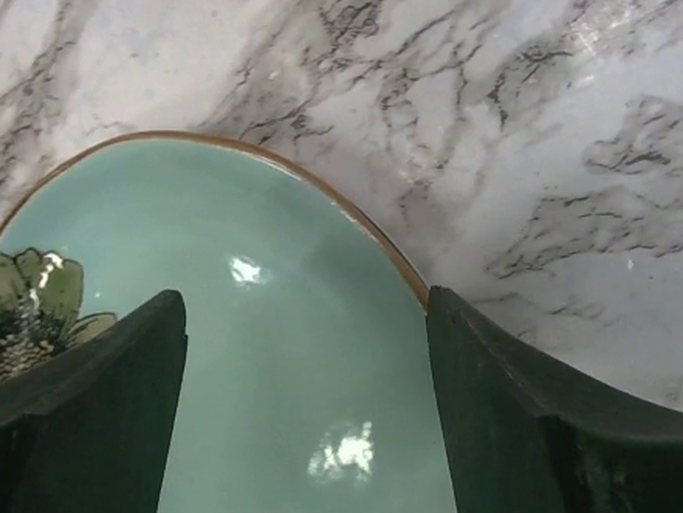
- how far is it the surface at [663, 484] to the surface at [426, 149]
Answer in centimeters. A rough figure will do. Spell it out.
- fourteen centimetres
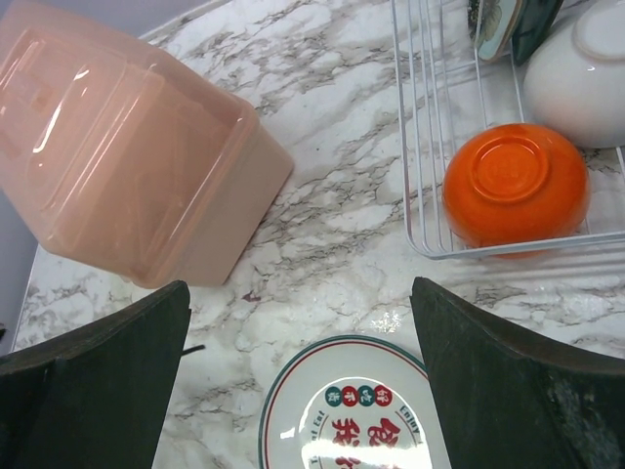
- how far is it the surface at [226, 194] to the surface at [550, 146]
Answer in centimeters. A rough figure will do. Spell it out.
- twenty-eight centimetres
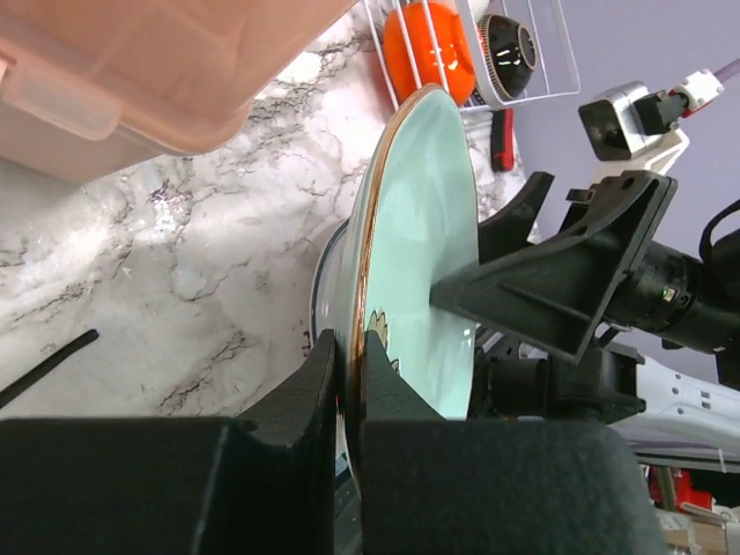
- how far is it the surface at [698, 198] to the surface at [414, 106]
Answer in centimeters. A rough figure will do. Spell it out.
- sixty-two centimetres
